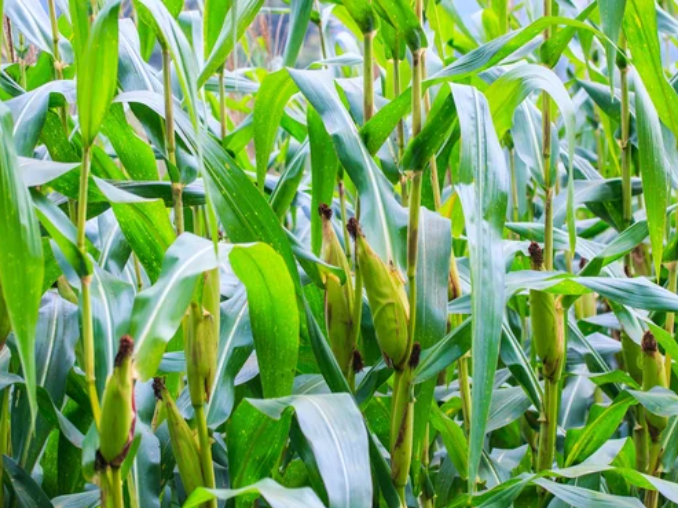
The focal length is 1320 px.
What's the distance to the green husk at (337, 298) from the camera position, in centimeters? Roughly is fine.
185cm
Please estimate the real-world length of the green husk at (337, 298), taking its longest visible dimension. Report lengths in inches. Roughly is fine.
10in
